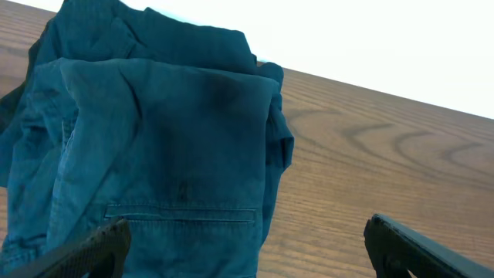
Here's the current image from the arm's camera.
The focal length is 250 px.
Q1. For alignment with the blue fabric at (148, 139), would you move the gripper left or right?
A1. Should be left.

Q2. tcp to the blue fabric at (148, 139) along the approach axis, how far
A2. About 15.6 cm.

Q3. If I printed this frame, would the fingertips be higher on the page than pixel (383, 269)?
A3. Yes.

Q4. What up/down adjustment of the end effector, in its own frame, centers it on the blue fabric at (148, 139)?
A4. It's 3.9 cm down.

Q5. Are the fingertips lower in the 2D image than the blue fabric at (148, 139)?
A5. Yes.

